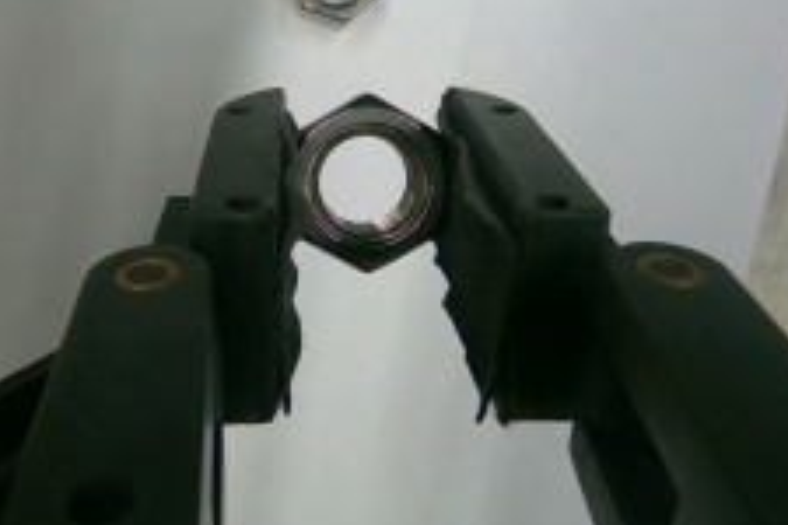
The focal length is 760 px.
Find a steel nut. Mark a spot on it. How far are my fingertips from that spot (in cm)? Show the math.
Where the fingertips would meet: pixel (383, 199), depth ~ 11.2 cm
Steel nut: pixel (369, 246), depth ~ 10.2 cm
Ahead = object depth - fingertip depth = 10.2 - 11.2 = -1.0 cm
Right of the fingertips ~ -0.3 cm
Down from the fingertips ~ 0.6 cm
Straight-line distance = sqrt(ahead**2 + right**2 + down**2) = sqrt((-1.0)**2 + (-0.3)**2 + 0.6**2) = 1.2 cm
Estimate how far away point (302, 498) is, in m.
0.222
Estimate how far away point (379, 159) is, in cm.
21.4
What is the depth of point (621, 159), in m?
0.220
